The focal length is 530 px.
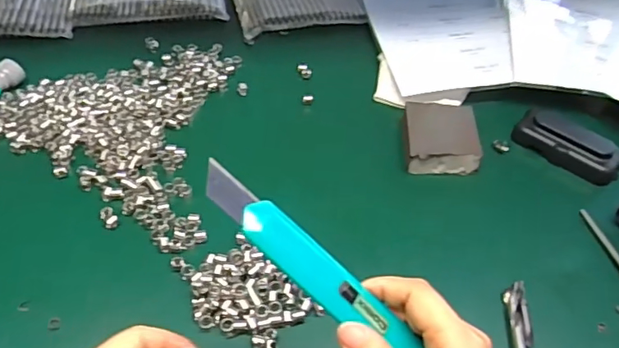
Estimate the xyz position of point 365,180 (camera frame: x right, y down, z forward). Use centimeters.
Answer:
(5.6, 0.7, 50.6)

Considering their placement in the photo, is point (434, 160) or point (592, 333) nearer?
point (592, 333)

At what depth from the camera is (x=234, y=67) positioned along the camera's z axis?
0.615 m

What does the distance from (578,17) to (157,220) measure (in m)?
0.654

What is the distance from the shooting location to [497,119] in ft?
1.875

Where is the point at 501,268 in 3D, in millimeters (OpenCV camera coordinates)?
(165, 81, 438)

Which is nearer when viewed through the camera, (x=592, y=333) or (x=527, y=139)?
(x=592, y=333)

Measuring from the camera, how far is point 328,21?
687mm

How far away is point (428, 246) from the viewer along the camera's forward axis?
0.449m

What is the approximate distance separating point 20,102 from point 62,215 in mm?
163

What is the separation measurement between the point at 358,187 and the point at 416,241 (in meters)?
0.081

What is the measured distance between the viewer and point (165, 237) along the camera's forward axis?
43.9 cm

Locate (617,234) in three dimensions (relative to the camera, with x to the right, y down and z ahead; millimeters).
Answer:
(274, 54, 450)

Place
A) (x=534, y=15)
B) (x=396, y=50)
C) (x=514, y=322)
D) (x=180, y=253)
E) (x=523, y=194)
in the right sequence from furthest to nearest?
1. (x=534, y=15)
2. (x=396, y=50)
3. (x=523, y=194)
4. (x=180, y=253)
5. (x=514, y=322)

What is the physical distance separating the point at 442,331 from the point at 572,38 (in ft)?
2.151

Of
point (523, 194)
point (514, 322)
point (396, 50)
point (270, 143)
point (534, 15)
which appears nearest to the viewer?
point (514, 322)

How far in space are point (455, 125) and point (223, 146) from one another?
0.233 m

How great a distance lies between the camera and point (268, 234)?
26.2 centimetres

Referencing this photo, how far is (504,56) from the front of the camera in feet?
1.990

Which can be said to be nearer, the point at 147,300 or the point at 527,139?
the point at 147,300

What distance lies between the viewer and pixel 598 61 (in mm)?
730

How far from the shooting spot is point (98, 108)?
1.814 feet

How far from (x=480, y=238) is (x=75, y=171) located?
1.210 feet
